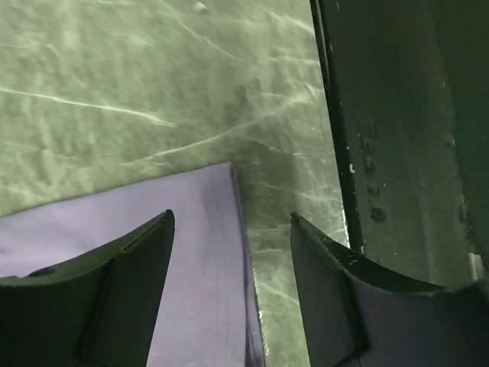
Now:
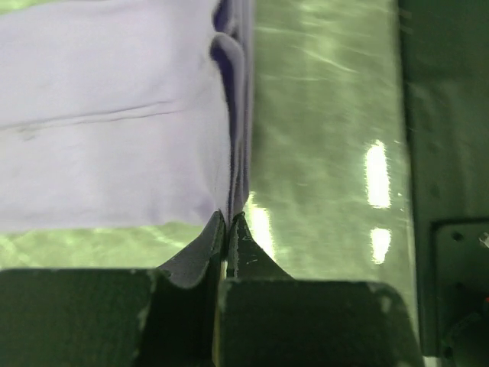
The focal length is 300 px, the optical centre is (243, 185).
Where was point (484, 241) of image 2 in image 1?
moved
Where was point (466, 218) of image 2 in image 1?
moved
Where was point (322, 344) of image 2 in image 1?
on the gripper
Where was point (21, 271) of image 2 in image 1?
on the gripper
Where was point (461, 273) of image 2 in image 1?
moved
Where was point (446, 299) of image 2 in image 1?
moved
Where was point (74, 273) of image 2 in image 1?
on the gripper
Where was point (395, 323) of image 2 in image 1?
on the gripper
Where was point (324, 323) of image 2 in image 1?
on the gripper
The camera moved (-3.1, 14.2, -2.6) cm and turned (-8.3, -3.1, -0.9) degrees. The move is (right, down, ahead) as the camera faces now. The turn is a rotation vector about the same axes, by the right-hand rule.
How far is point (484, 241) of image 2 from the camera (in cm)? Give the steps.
Same point in image 1: it moved, so can't triangulate
Depth ≈ 22.5 cm
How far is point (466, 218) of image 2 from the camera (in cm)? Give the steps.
Same point in image 1: it moved, so can't triangulate
Depth ≈ 22.7 cm
